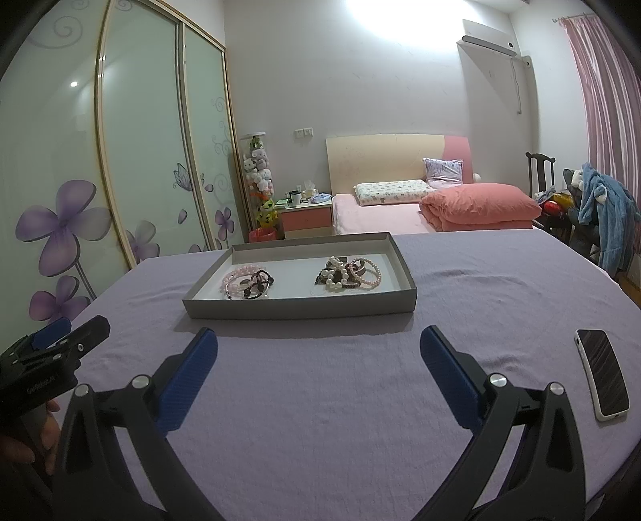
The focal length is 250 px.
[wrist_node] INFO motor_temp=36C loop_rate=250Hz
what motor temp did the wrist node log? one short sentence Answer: The logged motor temp was 36C.
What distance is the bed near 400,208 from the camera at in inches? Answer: 67.9
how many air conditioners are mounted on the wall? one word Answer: One
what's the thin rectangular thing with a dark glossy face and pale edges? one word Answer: Phone
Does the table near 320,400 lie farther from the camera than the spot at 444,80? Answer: no
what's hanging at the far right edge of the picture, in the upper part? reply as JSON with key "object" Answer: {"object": "curtain"}
